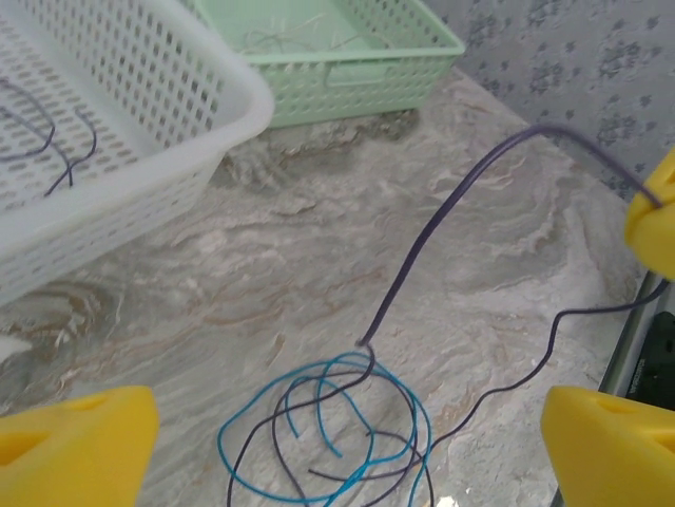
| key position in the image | can't see any key |
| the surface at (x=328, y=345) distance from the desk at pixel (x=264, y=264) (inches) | 3.0 |
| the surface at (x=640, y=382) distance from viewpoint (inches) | 13.5 |
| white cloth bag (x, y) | no white cloth bag in view |
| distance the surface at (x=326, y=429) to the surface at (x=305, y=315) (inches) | 3.0 |
